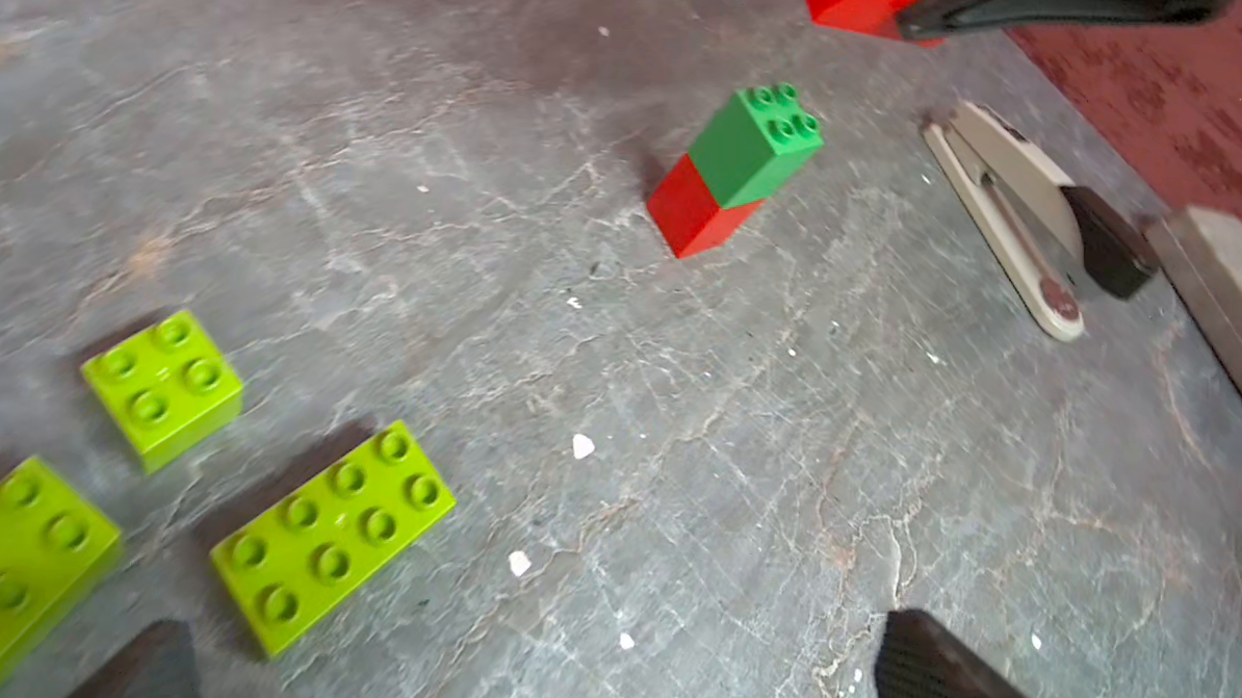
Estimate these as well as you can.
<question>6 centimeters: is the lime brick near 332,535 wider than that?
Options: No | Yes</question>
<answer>No</answer>
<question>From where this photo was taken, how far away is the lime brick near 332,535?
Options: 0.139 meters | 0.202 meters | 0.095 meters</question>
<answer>0.202 meters</answer>
